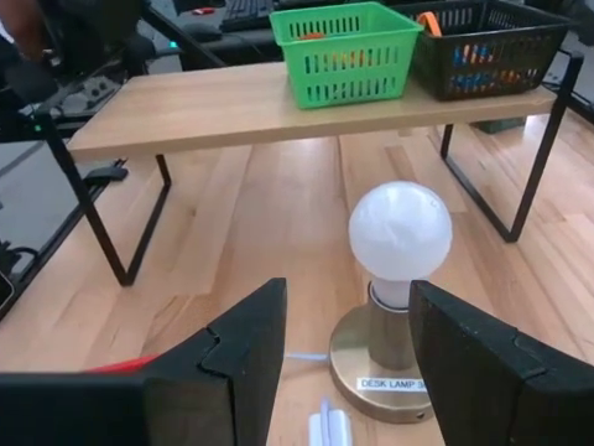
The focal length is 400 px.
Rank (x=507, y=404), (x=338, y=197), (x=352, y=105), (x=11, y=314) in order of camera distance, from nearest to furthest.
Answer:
(x=507, y=404) → (x=352, y=105) → (x=11, y=314) → (x=338, y=197)

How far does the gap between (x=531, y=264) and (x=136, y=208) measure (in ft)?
1.50

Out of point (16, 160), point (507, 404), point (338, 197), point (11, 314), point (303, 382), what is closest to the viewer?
point (507, 404)

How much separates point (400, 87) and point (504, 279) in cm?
19.5

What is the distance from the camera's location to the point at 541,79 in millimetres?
324

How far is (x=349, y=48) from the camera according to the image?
12.15 inches

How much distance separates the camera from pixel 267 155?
2.006ft

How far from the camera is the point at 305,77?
322 mm

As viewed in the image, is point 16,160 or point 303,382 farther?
point 16,160

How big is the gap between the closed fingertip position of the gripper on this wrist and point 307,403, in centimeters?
20.4

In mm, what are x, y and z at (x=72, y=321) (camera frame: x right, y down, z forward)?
(-204, 90, 374)

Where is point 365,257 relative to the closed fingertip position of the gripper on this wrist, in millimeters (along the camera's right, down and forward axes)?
(22, 0, 114)

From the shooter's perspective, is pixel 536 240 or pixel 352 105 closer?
pixel 352 105

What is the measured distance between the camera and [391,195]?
8.62 inches

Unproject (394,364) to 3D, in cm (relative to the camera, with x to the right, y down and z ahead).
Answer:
(6.8, 9.8, 27.4)

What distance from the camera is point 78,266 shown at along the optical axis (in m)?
0.44

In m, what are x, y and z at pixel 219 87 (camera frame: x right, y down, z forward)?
(-0.078, -0.139, 0.415)

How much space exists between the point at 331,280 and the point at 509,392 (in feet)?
1.05

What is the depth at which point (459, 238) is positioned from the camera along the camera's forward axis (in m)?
0.41

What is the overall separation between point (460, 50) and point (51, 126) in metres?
0.32

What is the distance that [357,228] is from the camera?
0.738 feet

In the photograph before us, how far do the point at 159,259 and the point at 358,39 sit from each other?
0.29 meters

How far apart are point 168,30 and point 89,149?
0.39 metres

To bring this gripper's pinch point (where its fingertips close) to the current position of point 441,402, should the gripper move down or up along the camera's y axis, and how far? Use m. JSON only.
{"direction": "down", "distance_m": 0.019}

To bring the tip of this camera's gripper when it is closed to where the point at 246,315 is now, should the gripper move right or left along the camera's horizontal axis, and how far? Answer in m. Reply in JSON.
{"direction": "left", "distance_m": 0.026}

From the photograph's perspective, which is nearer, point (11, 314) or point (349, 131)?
point (349, 131)

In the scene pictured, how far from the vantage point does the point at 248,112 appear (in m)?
0.35
